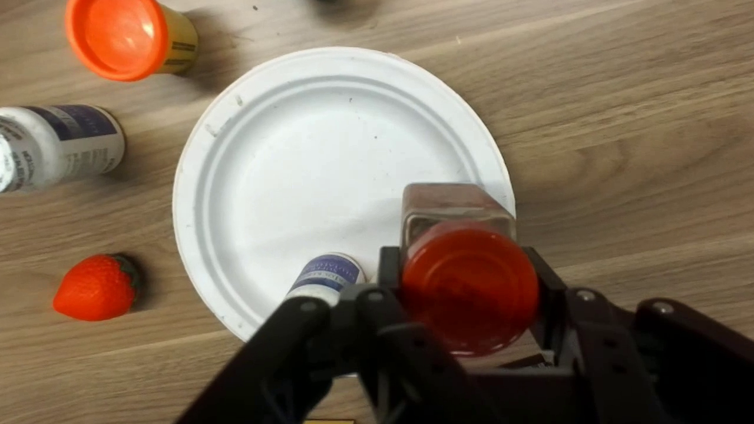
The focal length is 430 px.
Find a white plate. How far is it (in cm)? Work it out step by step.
Location: (339, 125)
Endpoints: (176, 238), (464, 102)
Apparent size = √((464 - 176)² + (238 - 102)²) = 318 px
True size ≈ 20.1 cm
Depth = focal length × true size / apparent size = 430 × 20.1 / 318 = 27.2 cm
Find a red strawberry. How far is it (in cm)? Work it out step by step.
Location: (98, 290)
Endpoints: (84, 319), (114, 255)
Apparent size = √((114 - 84)² + (319 - 255)²) = 71 px
True size ≈ 4.4 cm
Depth = focal length × true size / apparent size = 430 × 4.4 / 71 = 26.6 cm
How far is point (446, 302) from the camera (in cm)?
13.5
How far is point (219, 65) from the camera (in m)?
0.27
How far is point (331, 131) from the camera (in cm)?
27.6
